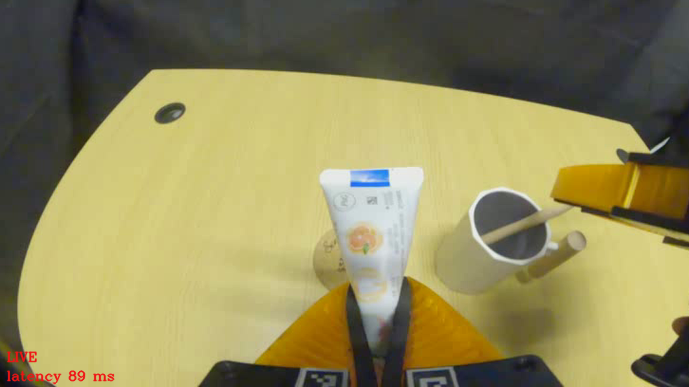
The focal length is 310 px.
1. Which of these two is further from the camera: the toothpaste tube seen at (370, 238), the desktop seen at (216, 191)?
the desktop
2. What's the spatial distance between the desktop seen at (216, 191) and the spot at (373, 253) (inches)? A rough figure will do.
about 13 inches
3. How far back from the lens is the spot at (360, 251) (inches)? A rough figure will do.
about 5 inches
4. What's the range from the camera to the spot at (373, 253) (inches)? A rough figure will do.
about 5 inches
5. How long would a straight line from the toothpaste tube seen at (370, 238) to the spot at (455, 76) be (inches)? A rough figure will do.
about 29 inches
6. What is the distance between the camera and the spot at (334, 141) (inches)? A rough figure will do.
about 19 inches
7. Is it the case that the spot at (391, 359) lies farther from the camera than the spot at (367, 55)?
no
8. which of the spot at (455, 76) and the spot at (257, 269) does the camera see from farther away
the spot at (455, 76)
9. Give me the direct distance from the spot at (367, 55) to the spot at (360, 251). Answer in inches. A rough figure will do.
about 28 inches
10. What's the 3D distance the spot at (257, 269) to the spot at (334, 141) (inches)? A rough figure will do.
about 10 inches
